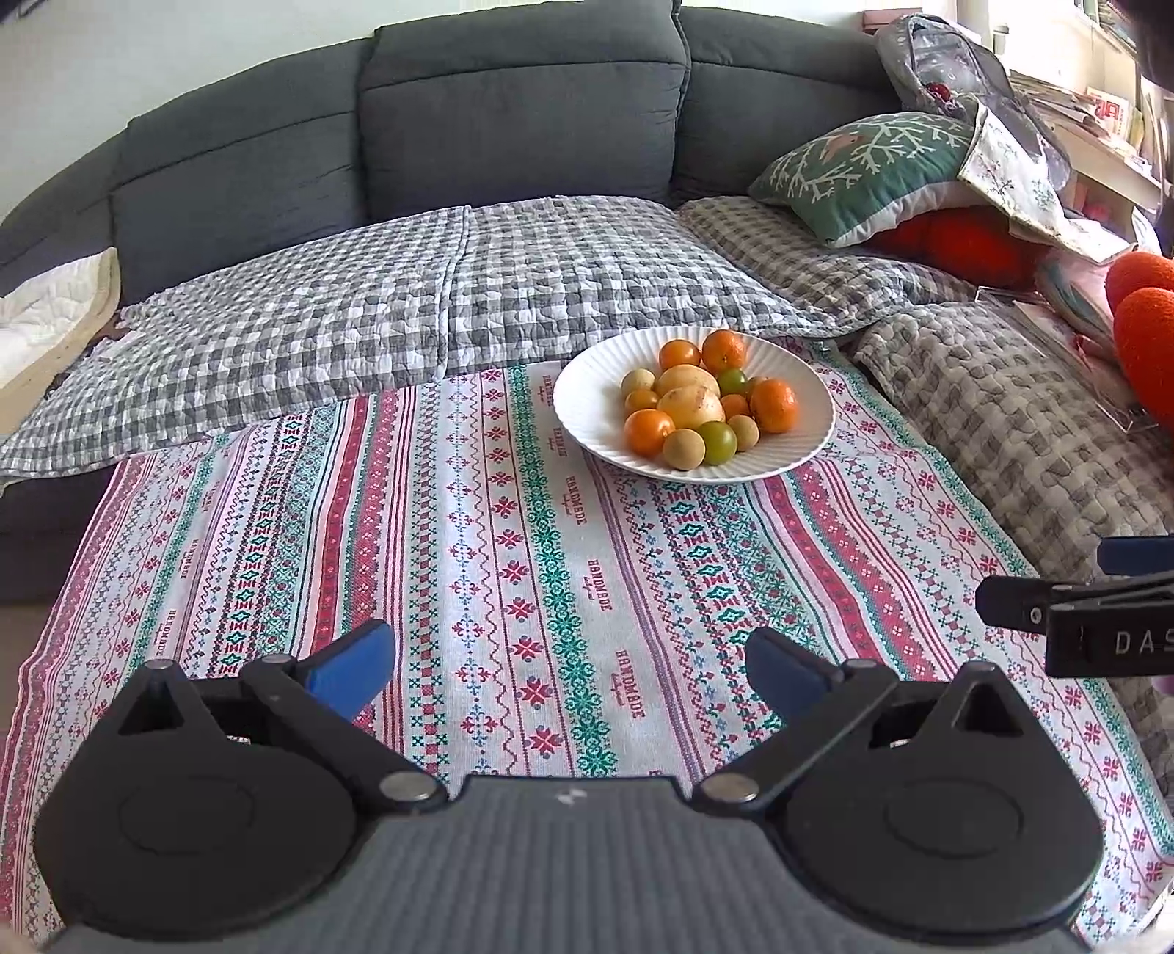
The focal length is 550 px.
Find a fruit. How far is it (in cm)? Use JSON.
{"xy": [646, 432], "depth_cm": 35.7}
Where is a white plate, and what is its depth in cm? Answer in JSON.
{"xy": [588, 405], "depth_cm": 41.5}
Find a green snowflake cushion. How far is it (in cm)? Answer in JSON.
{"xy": [874, 173], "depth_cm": 48.7}
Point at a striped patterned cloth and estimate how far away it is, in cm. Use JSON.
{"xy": [572, 607], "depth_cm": 31.6}
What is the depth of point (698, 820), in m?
0.055
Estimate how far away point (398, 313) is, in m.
0.494
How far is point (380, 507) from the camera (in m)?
0.380
